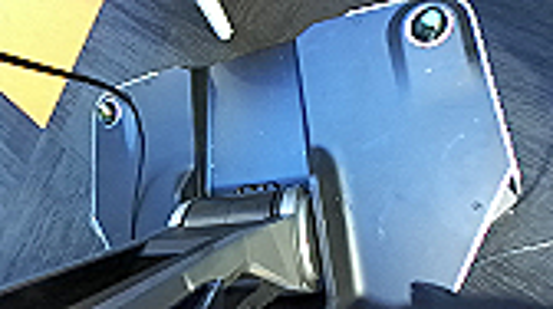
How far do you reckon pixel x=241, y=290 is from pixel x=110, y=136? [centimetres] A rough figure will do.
approx. 42 centimetres

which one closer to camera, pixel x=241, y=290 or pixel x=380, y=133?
pixel x=241, y=290

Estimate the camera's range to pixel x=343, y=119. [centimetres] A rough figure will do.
approx. 40 centimetres

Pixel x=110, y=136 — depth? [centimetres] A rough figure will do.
approx. 54 centimetres

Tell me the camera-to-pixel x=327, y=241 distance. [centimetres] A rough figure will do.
approx. 37 centimetres

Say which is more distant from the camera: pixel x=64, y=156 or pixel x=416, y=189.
pixel x=64, y=156

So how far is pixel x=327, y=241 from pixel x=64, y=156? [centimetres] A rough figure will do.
approx. 97 centimetres

